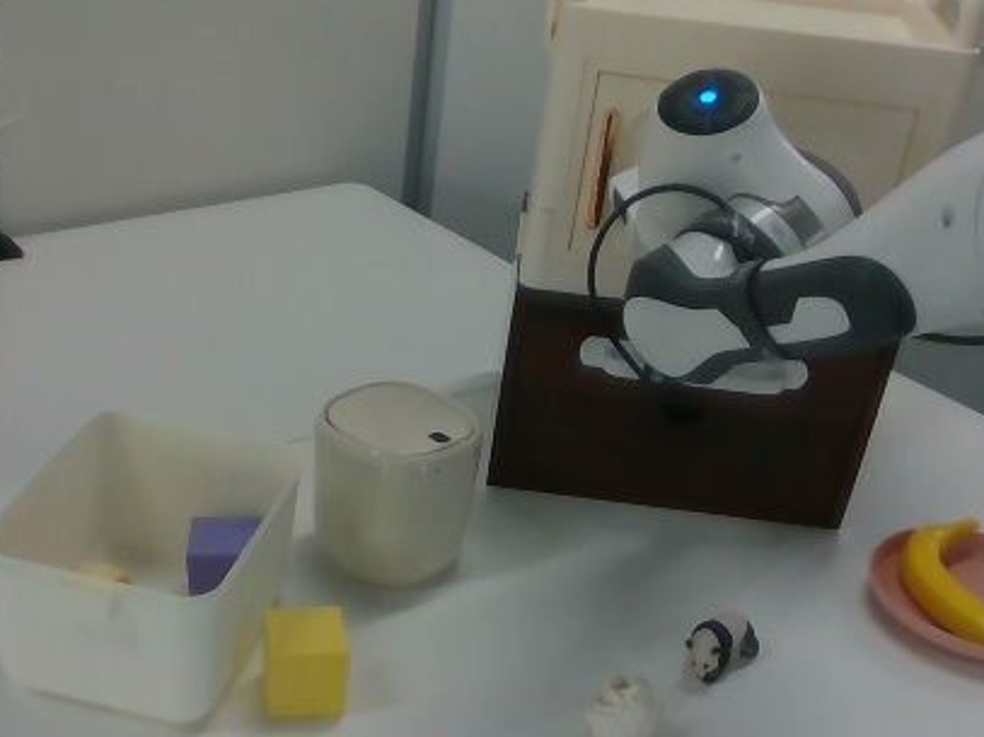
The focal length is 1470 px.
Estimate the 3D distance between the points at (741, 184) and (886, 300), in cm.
21.3
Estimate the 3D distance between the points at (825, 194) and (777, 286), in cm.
14.8
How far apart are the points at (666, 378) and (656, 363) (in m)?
0.20
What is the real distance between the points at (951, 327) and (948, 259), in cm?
5.2
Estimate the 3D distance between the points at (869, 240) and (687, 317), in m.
0.16
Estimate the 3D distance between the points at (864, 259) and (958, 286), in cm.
5.5
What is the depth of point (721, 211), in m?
1.02
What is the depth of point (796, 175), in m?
1.01
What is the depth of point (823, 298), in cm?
87.2
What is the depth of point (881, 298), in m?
0.84
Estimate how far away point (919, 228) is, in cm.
82.1
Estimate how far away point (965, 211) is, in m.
0.80
